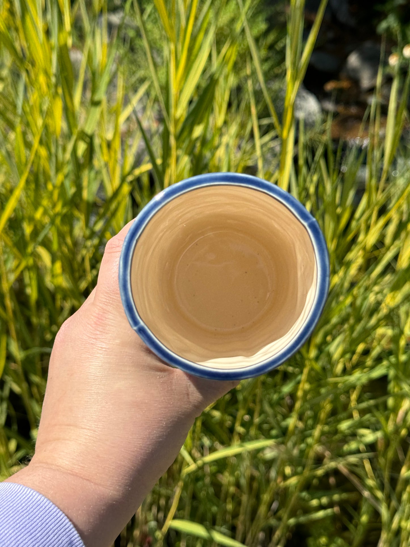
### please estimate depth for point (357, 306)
31 cm.

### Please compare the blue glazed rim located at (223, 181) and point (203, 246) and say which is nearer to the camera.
The blue glazed rim located at (223, 181).

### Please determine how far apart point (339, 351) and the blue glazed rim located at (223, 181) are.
13 cm.

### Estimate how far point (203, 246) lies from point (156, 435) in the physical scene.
10 cm.

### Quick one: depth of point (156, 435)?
25 cm.

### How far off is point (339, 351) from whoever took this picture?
31 cm.

